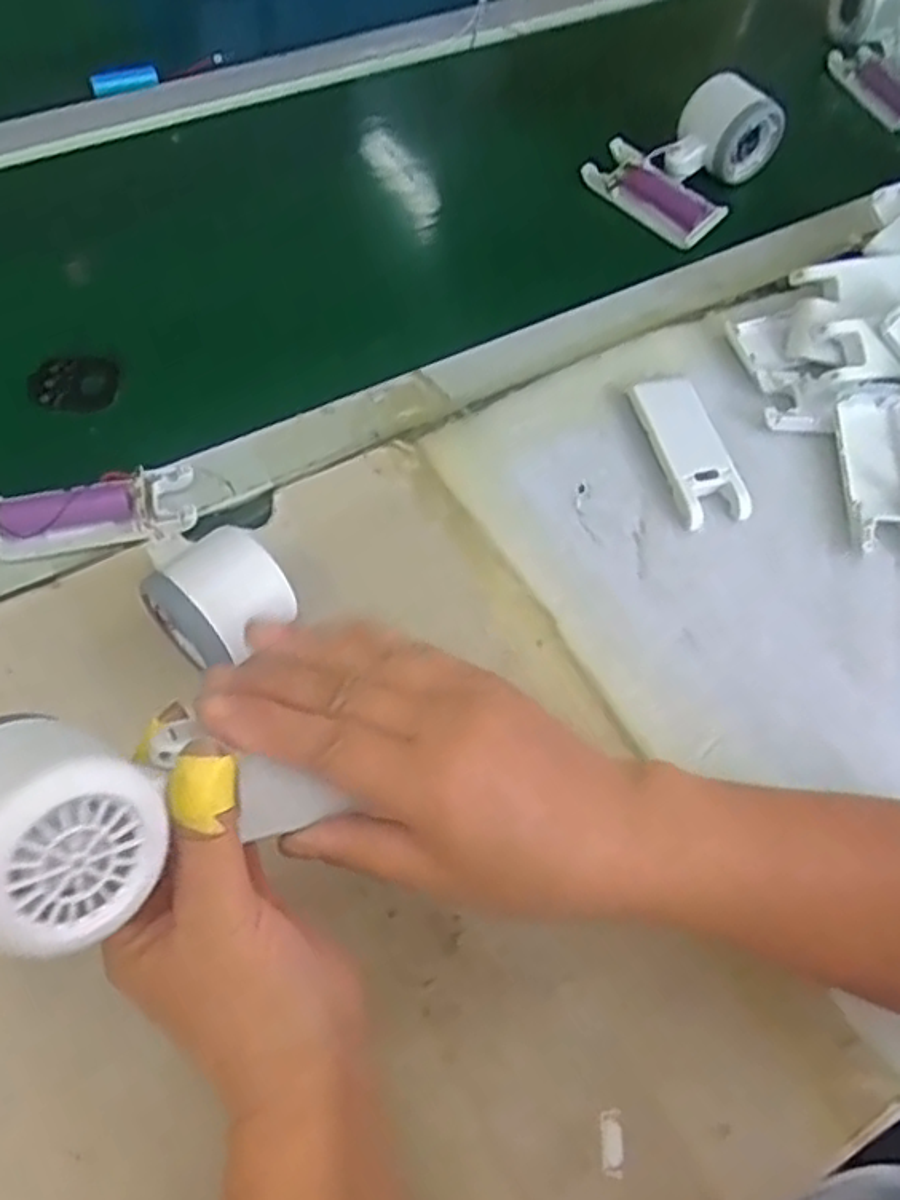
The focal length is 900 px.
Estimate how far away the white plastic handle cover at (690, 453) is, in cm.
51.6
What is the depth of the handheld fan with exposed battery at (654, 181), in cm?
64.2
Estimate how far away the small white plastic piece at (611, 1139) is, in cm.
35.7
